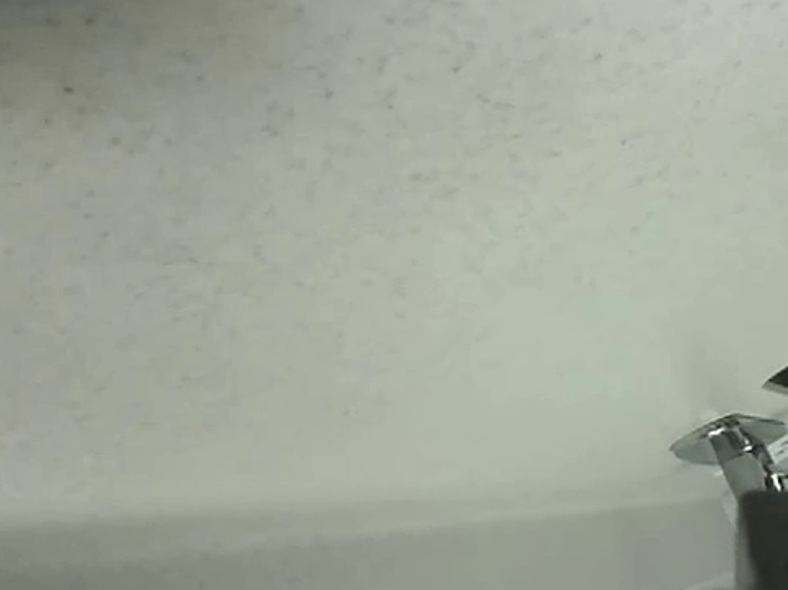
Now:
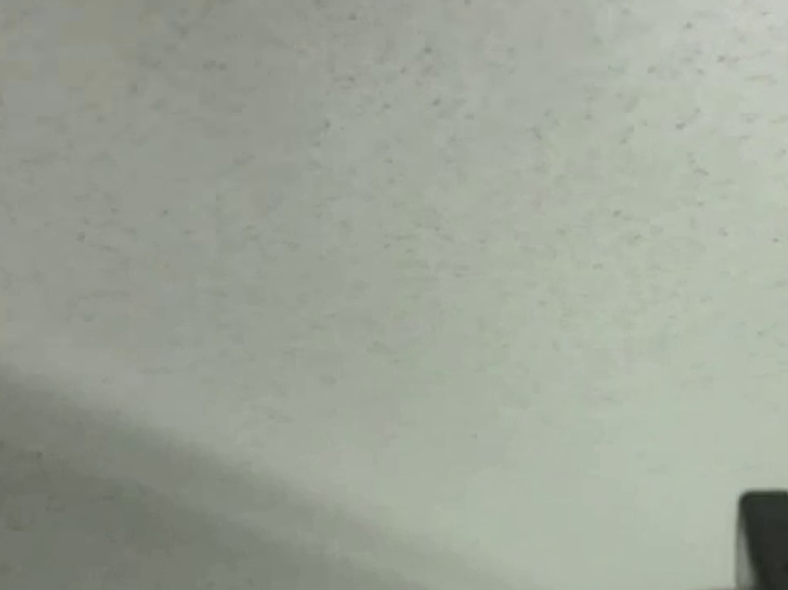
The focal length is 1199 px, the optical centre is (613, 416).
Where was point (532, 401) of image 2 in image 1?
[395, 364]
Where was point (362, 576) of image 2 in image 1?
[277, 557]
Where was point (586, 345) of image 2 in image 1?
[434, 299]
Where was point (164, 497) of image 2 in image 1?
[13, 573]
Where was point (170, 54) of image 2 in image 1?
out of view
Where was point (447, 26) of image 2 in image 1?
[81, 49]
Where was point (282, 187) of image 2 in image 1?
out of view
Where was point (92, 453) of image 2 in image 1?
out of view
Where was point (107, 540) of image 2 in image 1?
out of view
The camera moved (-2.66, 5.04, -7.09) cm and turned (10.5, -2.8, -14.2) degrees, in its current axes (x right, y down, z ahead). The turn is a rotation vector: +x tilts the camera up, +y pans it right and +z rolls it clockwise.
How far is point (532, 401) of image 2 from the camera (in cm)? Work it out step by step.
Match in image 1: (395, 364)
Lens distortion: small
With the camera's turn undone = (395, 364) rotated by (-10.5, 2.8, 14.2) degrees = (446, 537)
Shift in y = 537 - 401 = 136 px
Pixels from centre = 537 - 416 = 121 px
Depth = (focal length · move down - pixels from centre · move ahead) / shift = (1199 · 5.04 - 121 · (-7.09)) / 136 = (6042.96 - (-857.89)) / 136 = 6900.85 / 136 = 50.7 cm
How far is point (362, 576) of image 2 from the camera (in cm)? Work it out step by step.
Match in image 1: (277, 557)
Lens distortion: small
With the camera's turn undone = (277, 557) rotated by (-10.5, 2.8, 14.2) degrees = (277, 699)
Shift in y = 699 - 576 = 123 px
Pixels from centre = 699 - 416 = 283 px
Depth = (focal length · move down - pixels from centre · move ahead) / shift = (1199 · 5.04 - 283 · (-7.09)) / 123 = (6042.96 - (-2006.47)) / 123 = 8049.43 / 123 = 65.4 cm
